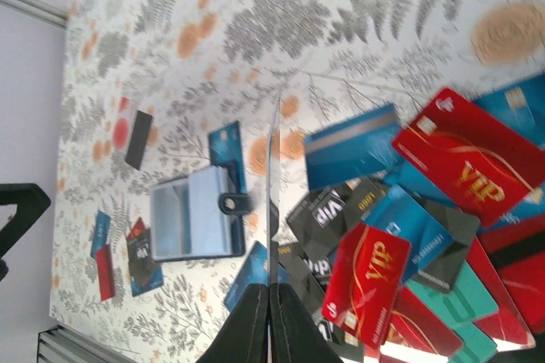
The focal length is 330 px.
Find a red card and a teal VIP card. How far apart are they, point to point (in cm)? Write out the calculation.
Red card: at (489, 173), depth ≈ 20.2 cm
Teal VIP card: at (460, 306), depth ≈ 20.5 cm
Gap in the image plane ≈ 8.6 cm
Depth gap = 20.5 − 20.2 = 0.3 cm
Straight-line distance = √(gap in the image plane² + depth gap²) = √(8.6² + 0.3²) = 8.6 cm
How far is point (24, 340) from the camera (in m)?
0.683
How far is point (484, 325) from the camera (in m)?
0.197
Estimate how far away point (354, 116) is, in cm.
27.2
